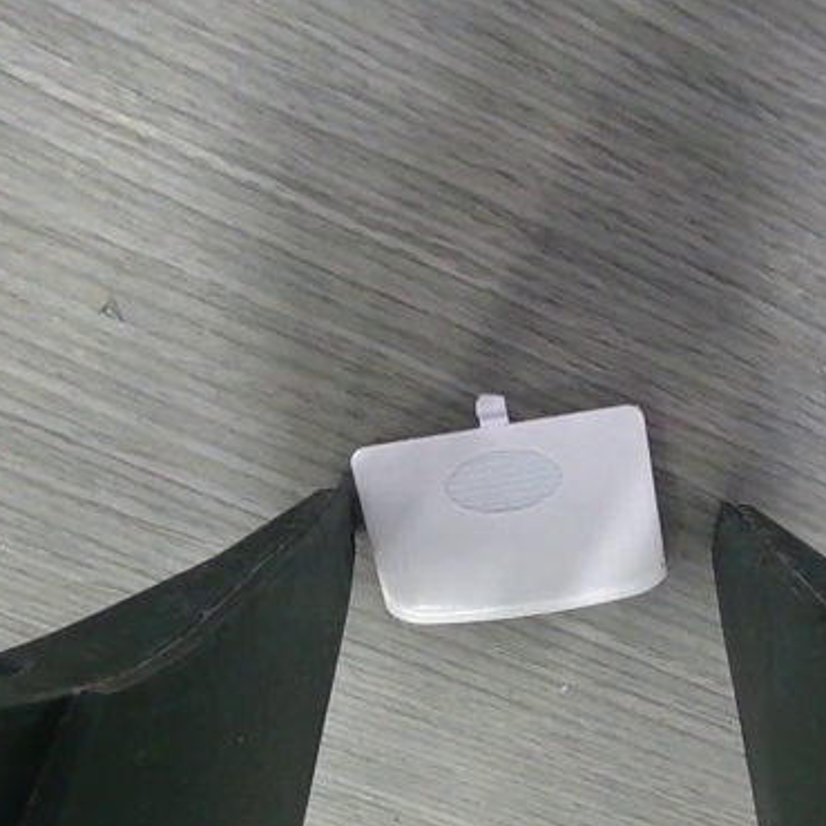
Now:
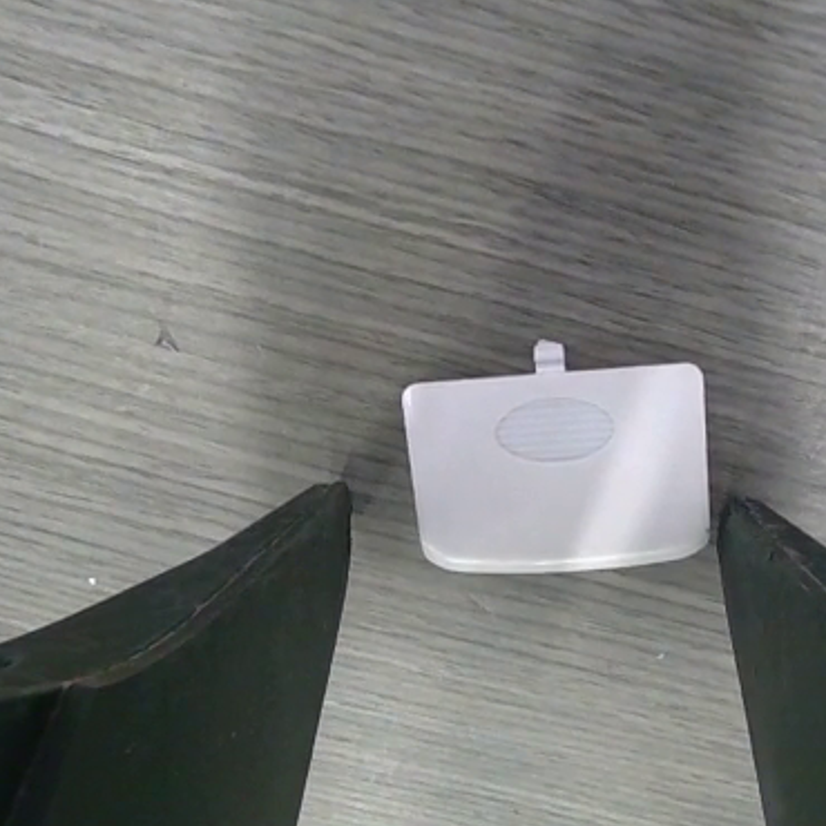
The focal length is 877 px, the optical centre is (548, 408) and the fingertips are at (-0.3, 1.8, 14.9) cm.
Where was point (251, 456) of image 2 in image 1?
[184, 439]
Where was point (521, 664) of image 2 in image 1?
[426, 679]
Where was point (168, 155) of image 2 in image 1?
[145, 123]
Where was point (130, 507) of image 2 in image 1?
[46, 471]
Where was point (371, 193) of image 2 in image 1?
[350, 198]
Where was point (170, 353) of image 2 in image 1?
[114, 323]
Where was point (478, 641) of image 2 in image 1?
[388, 652]
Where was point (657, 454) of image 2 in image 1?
[601, 501]
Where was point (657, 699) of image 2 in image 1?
[553, 729]
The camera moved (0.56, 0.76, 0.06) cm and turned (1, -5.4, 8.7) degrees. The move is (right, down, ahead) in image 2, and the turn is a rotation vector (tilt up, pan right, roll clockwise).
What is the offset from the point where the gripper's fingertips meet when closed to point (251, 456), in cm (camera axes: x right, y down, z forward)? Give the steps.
Same point in image 1: (184, 439)
Lens distortion: small
Without the rotation = (184, 439) rotated by (-1, 5.4, -8.7) degrees = (286, 500)
Disparity in y = 500 - 456 = 44 px
Pixels from centre = 500 - 408 = 92 px
Depth = (focal length * move down - pixels from centre * move ahead) / disparity = (877 * 0.76 - 92 * 0.06) / 44 = (666.52 - 5.52) / 44 = 661 / 44 = 15.0 cm
Right of the camera = (x - centre x) * depth / focal length = (251 - 548) * 15.0 / 877 = -5.1 cm
Down from the camera = (y - centre y) * depth / focal length = (456 - 408) * 15.0 / 877 = 0.8 cm
From the fingertips = (right, down, depth) - fingertips = (-5.1, 0.8, 15.0) - (-0.3, 1.8, 14.9) = (-4.8, -1.0, 0.1) cm
Between the fingers? maybe
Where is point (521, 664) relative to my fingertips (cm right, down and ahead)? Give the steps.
Same point in image 1: (426, 679)
Lens distortion: small
Without the rotation = (426, 679) rotated by (-1, 5.4, -8.7) degrees = (552, 703)
Disparity in y = 703 - 664 = 39 px
Pixels from centre = 703 - 408 = 295 px
Depth = (focal length * move down - pixels from centre * move ahead) / disparity = (877 * 0.76 - 295 * 0.06) / 39 = (666.52 - 17.7) / 39 = 648.82 / 39 = 16.6 cm
Right of the camera = (x - centre x) * depth / focal length = (521 - 548) * 16.6 / 877 = -0.5 cm
Down from the camera = (y - centre y) * depth / focal length = (664 - 408) * 16.6 / 877 = 4.8 cm
From the fingertips = (right, down, depth) - fingertips = (-0.5, 4.8, 16.6) - (-0.3, 1.8, 14.9) = (-0.2, 3.0, 1.7) cm
Between the fingers? no
